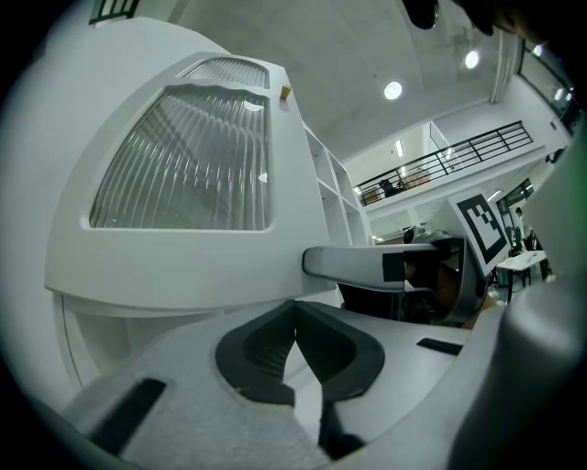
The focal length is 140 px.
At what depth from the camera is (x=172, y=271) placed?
8.4cm

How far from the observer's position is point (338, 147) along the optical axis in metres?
4.22

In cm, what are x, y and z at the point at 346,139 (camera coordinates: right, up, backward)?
(177.0, 315.8, -395.6)

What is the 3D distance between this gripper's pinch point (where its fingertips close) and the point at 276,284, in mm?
25

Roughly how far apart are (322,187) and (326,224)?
0.537 ft

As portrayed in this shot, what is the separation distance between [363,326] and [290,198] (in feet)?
0.40

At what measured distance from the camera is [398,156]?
3.85 metres

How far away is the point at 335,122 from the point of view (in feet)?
12.14

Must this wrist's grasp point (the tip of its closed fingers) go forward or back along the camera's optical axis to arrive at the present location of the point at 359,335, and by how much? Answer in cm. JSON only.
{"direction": "back", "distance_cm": 5.4}

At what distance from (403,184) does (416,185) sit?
41.1 cm

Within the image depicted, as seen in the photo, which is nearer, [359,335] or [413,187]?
[359,335]

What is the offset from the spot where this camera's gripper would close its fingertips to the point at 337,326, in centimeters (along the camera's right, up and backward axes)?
(1.6, 0.3, 4.5)

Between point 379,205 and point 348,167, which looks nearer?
point 379,205

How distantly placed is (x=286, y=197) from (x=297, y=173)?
3.6cm

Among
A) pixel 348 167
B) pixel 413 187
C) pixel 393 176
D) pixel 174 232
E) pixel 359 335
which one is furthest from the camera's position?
pixel 348 167

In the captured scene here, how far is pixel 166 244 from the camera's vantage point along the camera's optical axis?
0.09 meters

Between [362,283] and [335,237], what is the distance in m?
0.50

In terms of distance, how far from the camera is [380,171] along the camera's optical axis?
14.624ft

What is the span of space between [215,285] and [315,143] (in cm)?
76.3

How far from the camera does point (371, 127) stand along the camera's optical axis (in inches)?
135.01

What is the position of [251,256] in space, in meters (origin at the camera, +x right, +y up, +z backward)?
(-0.035, -0.020, -0.113)

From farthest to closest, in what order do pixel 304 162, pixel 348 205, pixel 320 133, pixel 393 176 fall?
1. pixel 320 133
2. pixel 393 176
3. pixel 348 205
4. pixel 304 162

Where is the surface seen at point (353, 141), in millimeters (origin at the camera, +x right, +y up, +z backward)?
(2010, 3057, -3926)

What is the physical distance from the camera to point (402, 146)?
354.3 cm

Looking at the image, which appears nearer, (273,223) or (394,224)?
(273,223)

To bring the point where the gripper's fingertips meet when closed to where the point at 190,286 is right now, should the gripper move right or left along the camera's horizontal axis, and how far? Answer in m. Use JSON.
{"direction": "left", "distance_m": 0.087}

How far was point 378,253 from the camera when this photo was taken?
0.273ft
